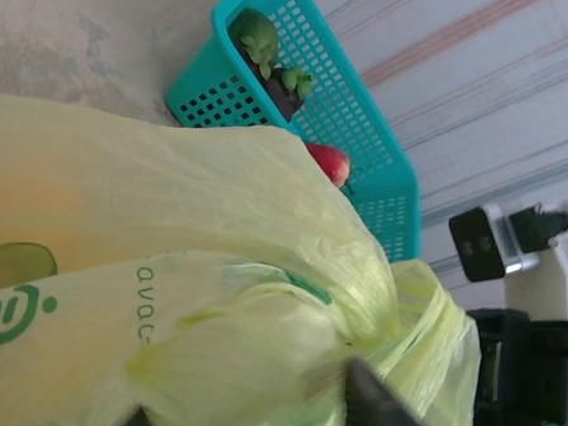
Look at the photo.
Q1. For this photo, is the surface at (537, 328) or the surface at (431, 104) closer to the camera?
A1. The surface at (537, 328).

Q2. Out of the surface at (567, 115) and the surface at (485, 416), which one is the farther away?
A2. The surface at (567, 115).

Q3. how far away is the surface at (220, 120) from the camera in this shot
Measure in cm. A rough figure will do.
A3. 45 cm.

Q4. What's the depth to the surface at (534, 255)? Measure in cm. A rough figure will do.
A4. 27 cm.

Q5. From this vantage point, how far off is the surface at (494, 301)? Measure in cm. A rough figure will do.
A5. 71 cm.

Q6. I want to know how far the surface at (220, 120) is from the surface at (567, 115). Measure in cm. A rough figure will do.
A6. 46 cm.

Q7. How far is the surface at (431, 104) located from the surface at (537, 328)? Measure in cm. A rough figure will do.
A7. 52 cm.

